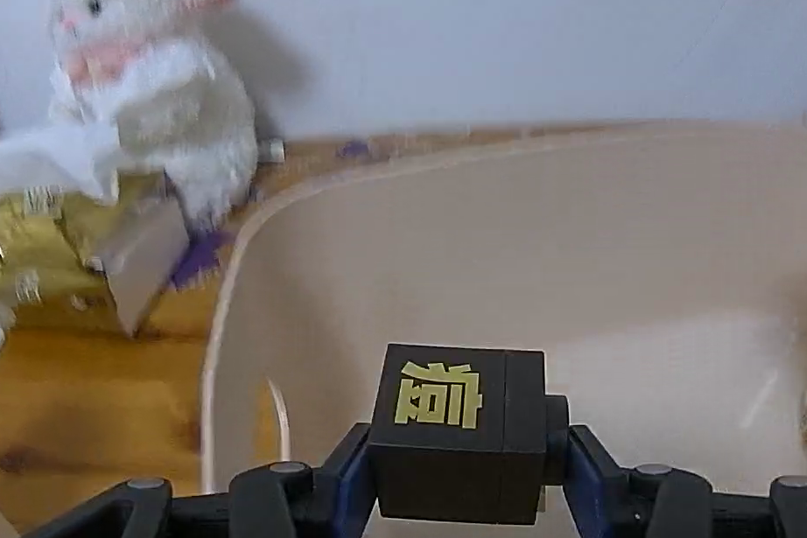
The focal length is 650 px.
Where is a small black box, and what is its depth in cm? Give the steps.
Pixel: (459, 435)
Edge pixels: (369, 430), (548, 440)
Apparent span = sqrt((548 - 369)^2 + (440 - 430)^2) = 179 px
Real span ≈ 3.7 cm
Depth = focal length * real span / apparent span = 650 * 3.7 / 179 = 13.4 cm
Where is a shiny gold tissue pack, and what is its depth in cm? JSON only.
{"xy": [61, 255], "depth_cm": 33.7}
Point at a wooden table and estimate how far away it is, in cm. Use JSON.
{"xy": [61, 387], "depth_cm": 32.2}
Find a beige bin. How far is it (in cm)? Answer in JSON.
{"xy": [560, 238], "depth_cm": 28.7}
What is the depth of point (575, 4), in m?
0.48
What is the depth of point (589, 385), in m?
0.31
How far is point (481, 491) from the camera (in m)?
0.14
